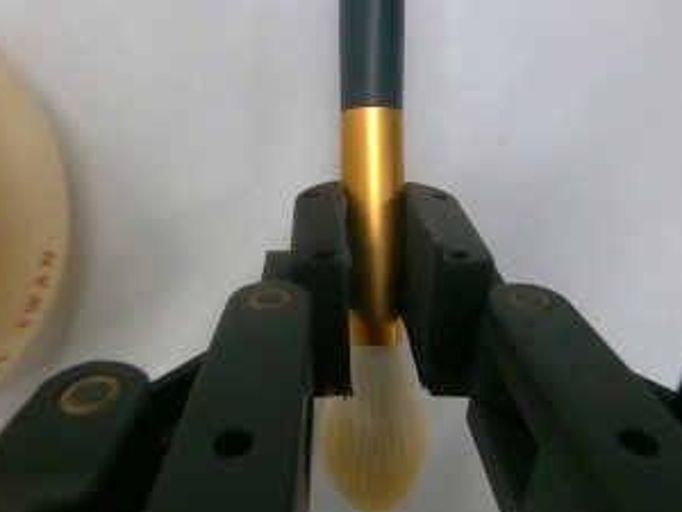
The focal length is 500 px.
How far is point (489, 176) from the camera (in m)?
0.127
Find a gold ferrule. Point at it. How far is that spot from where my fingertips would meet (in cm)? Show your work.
Where the fingertips would meet: at (365, 252), depth ≈ 10.8 cm
Gold ferrule: at (371, 142), depth ≈ 10.0 cm
Ahead = object depth - fingertip depth = 10.0 - 10.8 = -0.8 cm
Right of the fingertips ≈ 0.1 cm
Down from the fingertips ≈ -2.2 cm
Distance = sqrt(ahead^2 + right^2 + down^2) = sqrt((-0.8)^2 + 0.1^2 + (-2.2)^2) = 2.3 cm
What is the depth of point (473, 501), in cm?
13.3
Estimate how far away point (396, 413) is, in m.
0.096
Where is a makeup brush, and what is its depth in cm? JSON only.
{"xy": [373, 424], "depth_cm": 9.4}
